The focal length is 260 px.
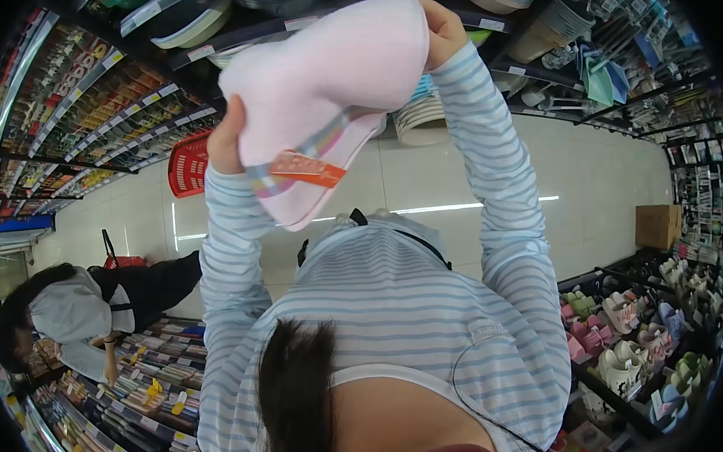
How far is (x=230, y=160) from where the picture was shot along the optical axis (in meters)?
0.196

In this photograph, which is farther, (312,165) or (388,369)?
(312,165)

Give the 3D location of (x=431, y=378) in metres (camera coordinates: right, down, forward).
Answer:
(0.054, 0.116, 0.166)

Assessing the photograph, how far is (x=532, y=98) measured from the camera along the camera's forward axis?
1.136 m

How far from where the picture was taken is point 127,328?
2.048ft

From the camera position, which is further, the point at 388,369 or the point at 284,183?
the point at 284,183

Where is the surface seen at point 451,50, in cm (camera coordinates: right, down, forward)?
(8.3, -15.9, 18.2)

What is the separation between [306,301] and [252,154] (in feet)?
0.504

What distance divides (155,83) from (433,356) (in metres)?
1.095

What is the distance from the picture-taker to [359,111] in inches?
8.82

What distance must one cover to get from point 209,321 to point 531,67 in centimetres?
138.6

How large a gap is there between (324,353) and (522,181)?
11.00 inches

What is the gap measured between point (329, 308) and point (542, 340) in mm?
210

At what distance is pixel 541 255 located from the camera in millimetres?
255

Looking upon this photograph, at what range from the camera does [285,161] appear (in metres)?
0.190

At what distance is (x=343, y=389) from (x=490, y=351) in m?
0.127

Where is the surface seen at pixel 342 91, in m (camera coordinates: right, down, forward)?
(-0.013, -0.091, 0.158)

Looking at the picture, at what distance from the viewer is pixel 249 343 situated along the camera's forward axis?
241mm

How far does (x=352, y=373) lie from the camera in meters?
0.176

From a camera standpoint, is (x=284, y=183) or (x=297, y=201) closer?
(x=284, y=183)

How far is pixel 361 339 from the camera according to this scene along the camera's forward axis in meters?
0.203
